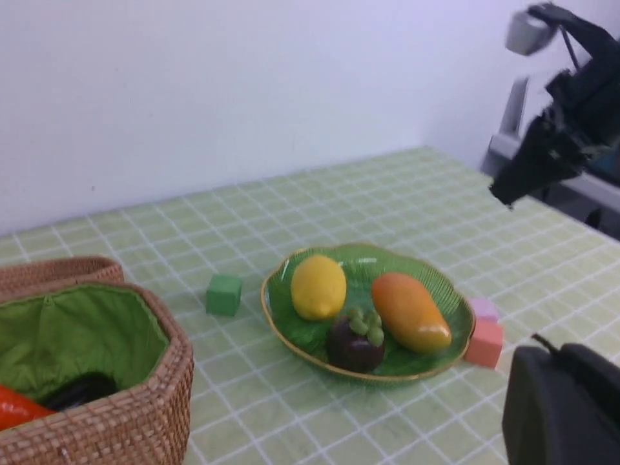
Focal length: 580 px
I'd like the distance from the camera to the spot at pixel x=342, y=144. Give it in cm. Somewhere near 105 cm.
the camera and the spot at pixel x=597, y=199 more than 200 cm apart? no
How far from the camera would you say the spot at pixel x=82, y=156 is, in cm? That's 78 cm.
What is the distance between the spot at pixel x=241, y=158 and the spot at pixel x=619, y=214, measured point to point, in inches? ~31 in
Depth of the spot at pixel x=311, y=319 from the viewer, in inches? I'd estimate 26 in.
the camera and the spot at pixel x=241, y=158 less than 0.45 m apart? no
